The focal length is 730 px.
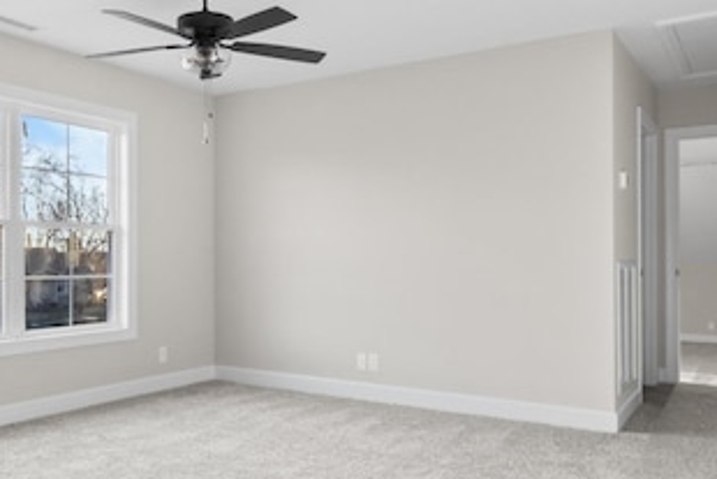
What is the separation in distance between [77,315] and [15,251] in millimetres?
751

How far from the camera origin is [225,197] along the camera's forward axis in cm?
628

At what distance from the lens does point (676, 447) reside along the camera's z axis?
4340 millimetres

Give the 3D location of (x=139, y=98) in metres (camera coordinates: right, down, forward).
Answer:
(-1.71, -1.10, 5.54)

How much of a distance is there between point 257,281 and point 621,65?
10.3 ft

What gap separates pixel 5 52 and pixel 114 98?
3.05 ft

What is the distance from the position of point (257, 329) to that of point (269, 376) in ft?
1.31

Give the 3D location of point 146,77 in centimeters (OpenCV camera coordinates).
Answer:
(-168, -127, 561)

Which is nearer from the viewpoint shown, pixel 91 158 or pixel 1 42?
pixel 1 42

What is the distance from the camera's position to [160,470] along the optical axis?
3546mm

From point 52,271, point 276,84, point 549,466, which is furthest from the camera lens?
point 276,84

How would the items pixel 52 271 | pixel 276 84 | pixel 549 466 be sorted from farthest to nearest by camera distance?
pixel 276 84, pixel 52 271, pixel 549 466

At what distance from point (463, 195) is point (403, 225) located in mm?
502

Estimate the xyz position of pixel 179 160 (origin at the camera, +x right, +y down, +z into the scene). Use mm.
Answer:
(-1504, -651, 5943)

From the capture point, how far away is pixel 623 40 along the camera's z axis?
5.00 meters

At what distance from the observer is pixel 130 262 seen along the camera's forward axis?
5415mm

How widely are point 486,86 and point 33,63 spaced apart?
3.08 meters

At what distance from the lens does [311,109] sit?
19.3 feet

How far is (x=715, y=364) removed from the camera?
25.6 ft

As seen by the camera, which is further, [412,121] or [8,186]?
[412,121]

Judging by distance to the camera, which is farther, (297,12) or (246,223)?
(246,223)

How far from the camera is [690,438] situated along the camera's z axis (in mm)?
4569

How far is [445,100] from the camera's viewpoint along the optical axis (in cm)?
535
